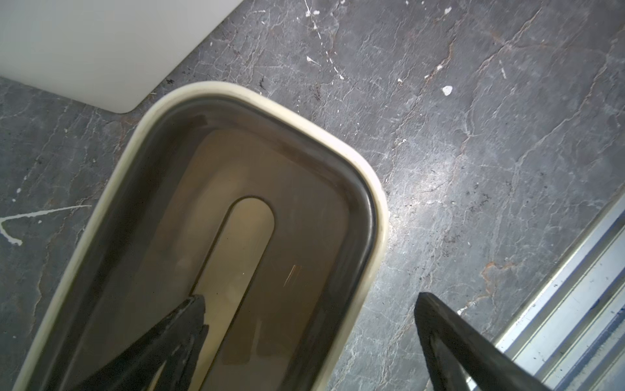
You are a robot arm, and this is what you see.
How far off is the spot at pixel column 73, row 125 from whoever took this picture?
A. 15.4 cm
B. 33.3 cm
A
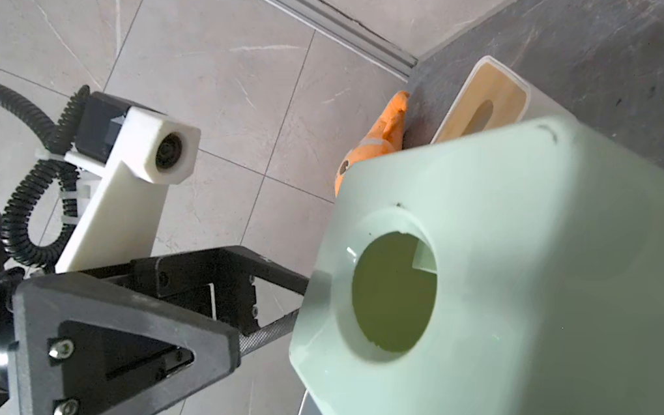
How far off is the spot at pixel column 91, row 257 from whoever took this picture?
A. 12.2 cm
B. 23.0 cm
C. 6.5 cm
B
